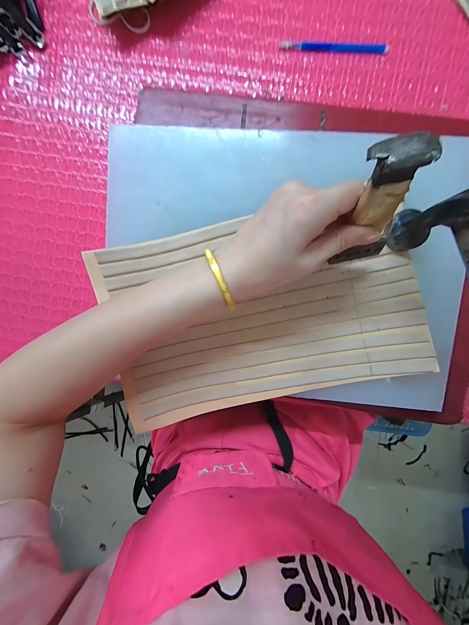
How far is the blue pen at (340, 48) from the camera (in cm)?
24.4
